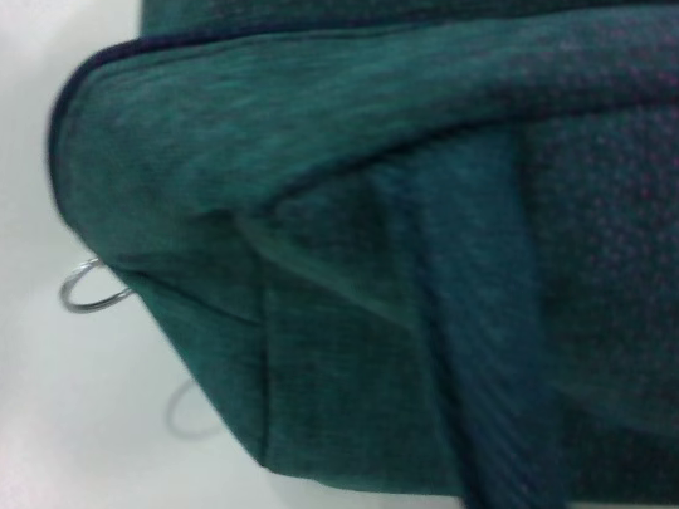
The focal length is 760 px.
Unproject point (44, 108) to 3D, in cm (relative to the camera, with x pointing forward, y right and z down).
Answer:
(33.4, -12.6, -6.2)

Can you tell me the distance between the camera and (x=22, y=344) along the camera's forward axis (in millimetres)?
289

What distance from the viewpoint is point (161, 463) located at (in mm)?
269

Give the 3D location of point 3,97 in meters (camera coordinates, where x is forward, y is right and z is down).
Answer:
(0.332, -0.143, -0.067)

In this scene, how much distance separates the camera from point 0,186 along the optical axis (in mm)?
313

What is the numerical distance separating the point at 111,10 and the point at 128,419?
18.7cm

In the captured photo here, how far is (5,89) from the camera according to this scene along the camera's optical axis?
33.4 centimetres

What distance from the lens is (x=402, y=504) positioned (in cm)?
25.9

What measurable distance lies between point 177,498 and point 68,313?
8.3cm

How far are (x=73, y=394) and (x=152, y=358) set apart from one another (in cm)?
3.0

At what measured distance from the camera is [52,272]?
0.30 metres

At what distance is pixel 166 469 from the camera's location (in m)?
0.27

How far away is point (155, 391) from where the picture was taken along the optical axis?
0.28 m

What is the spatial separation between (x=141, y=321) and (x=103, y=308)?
16 mm

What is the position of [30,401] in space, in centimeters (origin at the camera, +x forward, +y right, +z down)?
(28.0, -11.2, 5.3)

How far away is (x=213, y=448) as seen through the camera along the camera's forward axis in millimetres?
270

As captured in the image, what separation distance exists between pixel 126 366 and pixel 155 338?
1.4 centimetres
